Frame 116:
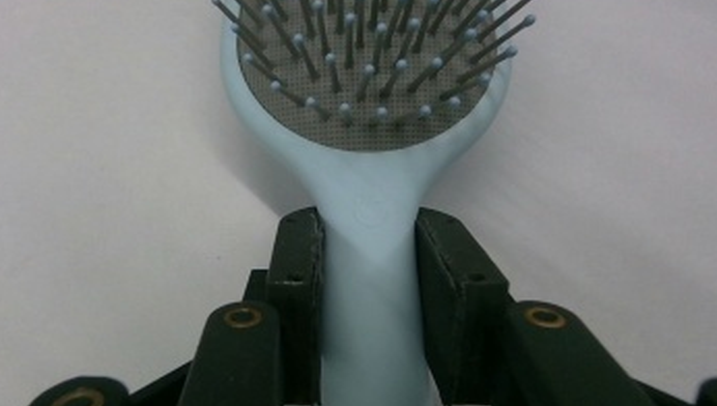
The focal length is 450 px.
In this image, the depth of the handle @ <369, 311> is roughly 8.4 centimeters.
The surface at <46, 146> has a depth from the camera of 12.9 centimeters.
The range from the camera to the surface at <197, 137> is 13.2 centimeters.
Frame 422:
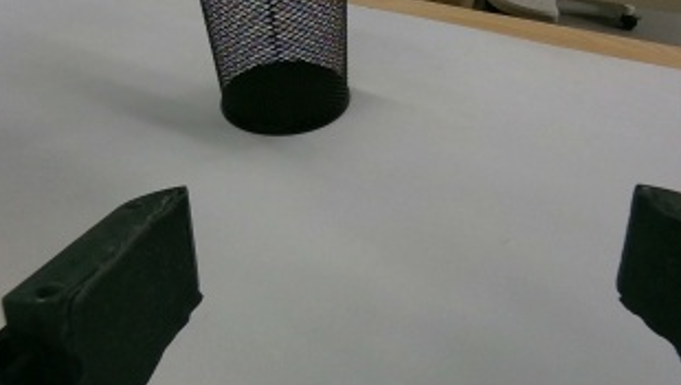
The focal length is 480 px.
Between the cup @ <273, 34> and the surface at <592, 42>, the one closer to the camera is the cup @ <273, 34>.
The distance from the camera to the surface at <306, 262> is 21.1 centimeters.
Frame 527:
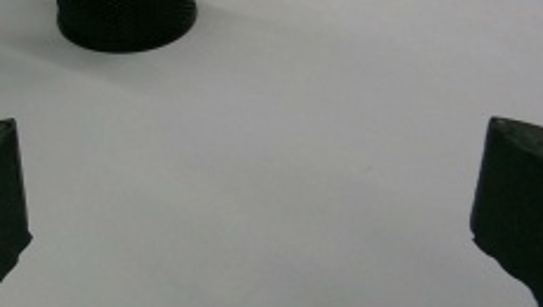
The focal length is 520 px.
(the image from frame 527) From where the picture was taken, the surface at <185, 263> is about 18.3 centimeters away.
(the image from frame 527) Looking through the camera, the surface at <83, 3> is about 25.3 centimeters away.
